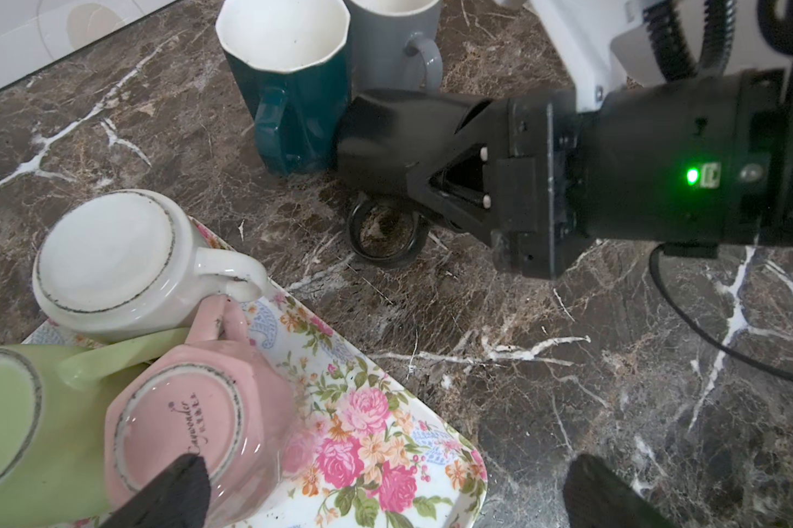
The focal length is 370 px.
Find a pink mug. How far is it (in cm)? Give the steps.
Position in the image: (207, 405)
Opposite edges: (141, 374), (272, 491)
Apparent span = √((272 - 141)² + (491 - 374)²) = 176 px
True span ≈ 7.3 cm
Distance from the camera = focal length × true span / apparent span = 370 × 7.3 / 176 = 15.3 cm
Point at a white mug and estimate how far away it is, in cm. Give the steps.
Position in the image: (127, 271)
Opposite edges: (117, 192), (166, 328)
Apparent span = √((166 - 117)² + (328 - 192)²) = 145 px
True span ≈ 8.0 cm
Distance from the camera = focal length × true span / apparent span = 370 × 8.0 / 145 = 20.4 cm
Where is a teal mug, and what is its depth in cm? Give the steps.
Position in the image: (283, 20)
Opposite edges: (234, 76), (350, 75)
Apparent span = √((350 - 234)² + (76 - 75)²) = 116 px
True span ≈ 7.3 cm
Distance from the camera = focal length × true span / apparent span = 370 × 7.3 / 116 = 23.3 cm
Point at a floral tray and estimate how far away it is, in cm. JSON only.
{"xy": [364, 522], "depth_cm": 22.7}
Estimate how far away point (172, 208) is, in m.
0.215
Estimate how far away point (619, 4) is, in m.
0.138
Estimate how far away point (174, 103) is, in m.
0.347
